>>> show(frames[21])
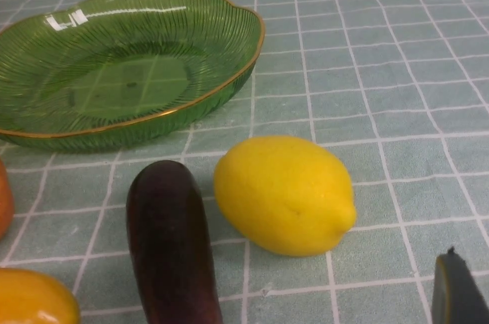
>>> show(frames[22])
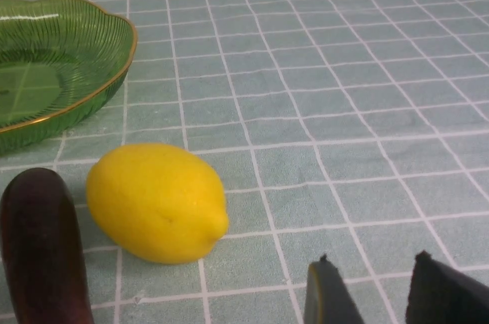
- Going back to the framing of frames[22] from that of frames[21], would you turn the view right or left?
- right
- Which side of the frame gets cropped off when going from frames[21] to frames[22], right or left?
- left
